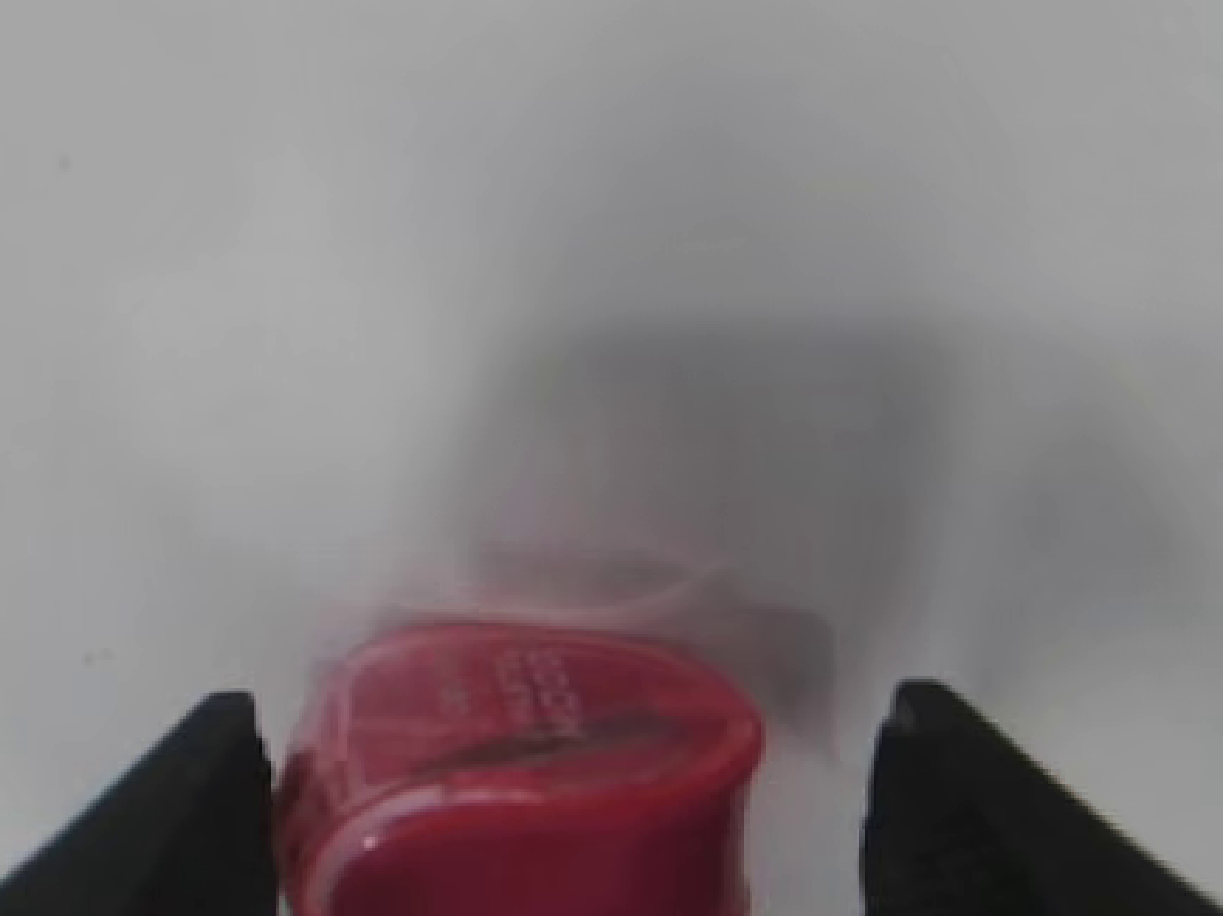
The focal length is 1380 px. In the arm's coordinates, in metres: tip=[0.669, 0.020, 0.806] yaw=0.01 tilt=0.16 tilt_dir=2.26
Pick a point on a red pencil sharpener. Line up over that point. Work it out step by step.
Red pencil sharpener: pixel (519, 813)
Where the gripper would land: (562, 726)
Gap right in the picture: about -0.001 m
Gap up in the picture: about 0.003 m
Picture right, in the arm's axes = (cos(yaw), sin(yaw)) = (cos(0.01), sin(0.01)) = (1.000, 0.010)
Picture up, in the arm's axes = (-sin(yaw), cos(yaw)) = (-0.010, 1.000)
Move = gap right * picture right + gap up * picture up = -0.001 * (1.000, 0.010) + 0.003 * (-0.010, 1.000) = (-0.001, 0.003) m
New position = tip + move = (0.669, 0.020) + (-0.001, 0.003) = (0.668, 0.023) m
Distance to move = sqrt((-0.001)^2 + 0.003^2) = 0.003 m
Already lined up (within 0.02 m)? 0.003 < 0.02, so yes
